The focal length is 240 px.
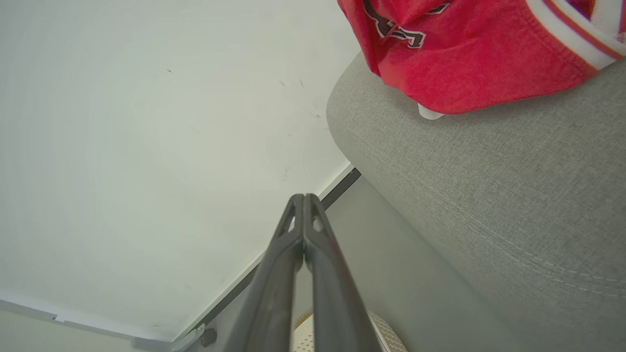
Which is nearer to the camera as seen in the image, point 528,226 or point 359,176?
point 528,226

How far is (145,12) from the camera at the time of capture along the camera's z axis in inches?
17.85

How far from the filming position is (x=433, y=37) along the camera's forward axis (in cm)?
20.0

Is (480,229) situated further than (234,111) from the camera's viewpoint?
No

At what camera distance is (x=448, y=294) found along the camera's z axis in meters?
0.452

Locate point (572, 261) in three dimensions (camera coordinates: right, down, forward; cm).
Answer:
(15.1, 3.9, 13.2)

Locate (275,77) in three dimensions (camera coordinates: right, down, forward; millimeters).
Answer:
(-90, -279, 574)

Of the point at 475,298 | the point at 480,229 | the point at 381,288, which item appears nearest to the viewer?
the point at 480,229

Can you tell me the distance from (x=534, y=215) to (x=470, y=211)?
45mm

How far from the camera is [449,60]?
19.3cm

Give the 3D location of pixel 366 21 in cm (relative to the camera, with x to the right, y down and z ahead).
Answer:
(4.9, -16.0, 22.0)

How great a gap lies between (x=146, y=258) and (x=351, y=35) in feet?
2.897

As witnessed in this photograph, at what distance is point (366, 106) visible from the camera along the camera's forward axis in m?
0.339

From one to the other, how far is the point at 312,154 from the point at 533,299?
0.599 m

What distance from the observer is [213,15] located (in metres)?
0.485

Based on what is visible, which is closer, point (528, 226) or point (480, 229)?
point (528, 226)

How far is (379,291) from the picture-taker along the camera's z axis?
56.3 cm

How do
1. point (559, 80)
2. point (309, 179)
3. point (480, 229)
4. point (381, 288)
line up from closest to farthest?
point (559, 80)
point (480, 229)
point (381, 288)
point (309, 179)

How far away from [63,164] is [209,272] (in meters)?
0.521

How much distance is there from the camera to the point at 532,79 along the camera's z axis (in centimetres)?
15.2

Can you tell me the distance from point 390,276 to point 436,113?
43.0 cm

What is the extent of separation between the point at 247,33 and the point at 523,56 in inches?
20.69

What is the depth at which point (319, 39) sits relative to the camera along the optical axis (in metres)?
0.552
